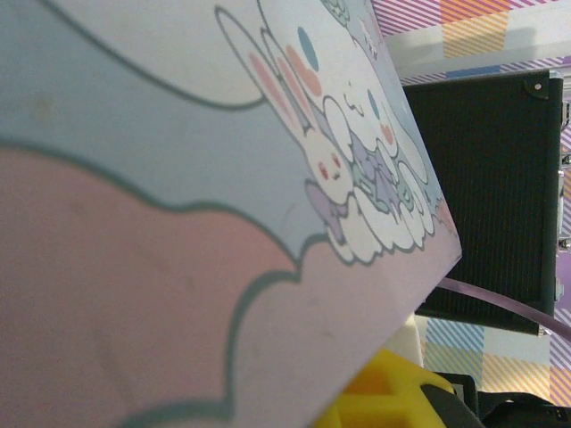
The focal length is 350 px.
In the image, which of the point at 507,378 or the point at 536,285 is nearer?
the point at 536,285

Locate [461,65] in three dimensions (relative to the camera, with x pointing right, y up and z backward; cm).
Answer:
(32.3, 26.7, -61.8)

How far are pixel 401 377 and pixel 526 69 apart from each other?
2.401ft

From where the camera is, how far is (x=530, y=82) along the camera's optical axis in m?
0.405

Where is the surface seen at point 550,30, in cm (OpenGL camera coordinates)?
(40.0, 27.4, -51.5)

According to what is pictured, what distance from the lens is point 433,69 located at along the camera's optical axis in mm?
640

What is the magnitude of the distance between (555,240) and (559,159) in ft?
0.300

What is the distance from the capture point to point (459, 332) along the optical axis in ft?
1.947

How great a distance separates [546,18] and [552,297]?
1.306 ft

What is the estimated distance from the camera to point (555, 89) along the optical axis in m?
0.394

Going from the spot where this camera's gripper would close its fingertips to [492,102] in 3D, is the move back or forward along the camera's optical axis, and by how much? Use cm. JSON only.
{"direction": "forward", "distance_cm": 32.5}

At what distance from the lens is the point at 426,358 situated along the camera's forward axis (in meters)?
0.605

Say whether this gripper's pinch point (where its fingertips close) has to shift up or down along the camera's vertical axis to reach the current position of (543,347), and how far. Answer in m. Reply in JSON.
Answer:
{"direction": "down", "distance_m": 0.170}

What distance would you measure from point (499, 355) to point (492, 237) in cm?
27.8

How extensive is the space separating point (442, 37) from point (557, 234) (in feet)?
1.171

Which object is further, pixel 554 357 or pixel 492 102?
pixel 554 357

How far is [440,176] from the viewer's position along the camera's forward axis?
43.8 cm

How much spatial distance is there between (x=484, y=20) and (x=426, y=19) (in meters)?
0.081

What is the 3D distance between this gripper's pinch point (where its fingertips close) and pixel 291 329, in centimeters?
4.3

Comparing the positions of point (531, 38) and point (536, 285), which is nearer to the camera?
point (536, 285)

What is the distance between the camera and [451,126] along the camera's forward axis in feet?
1.435

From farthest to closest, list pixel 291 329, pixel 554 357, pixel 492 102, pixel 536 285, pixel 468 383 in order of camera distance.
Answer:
pixel 554 357
pixel 492 102
pixel 536 285
pixel 468 383
pixel 291 329

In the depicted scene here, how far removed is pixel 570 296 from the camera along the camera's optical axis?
542 millimetres

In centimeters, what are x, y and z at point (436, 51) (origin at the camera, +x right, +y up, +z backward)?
(26.7, 28.0, -59.3)

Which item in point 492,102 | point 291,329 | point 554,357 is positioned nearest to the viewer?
point 291,329

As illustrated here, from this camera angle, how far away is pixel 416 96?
46.3 cm

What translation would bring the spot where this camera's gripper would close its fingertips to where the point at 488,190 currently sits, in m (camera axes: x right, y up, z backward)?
(0.244, 0.064, -0.316)
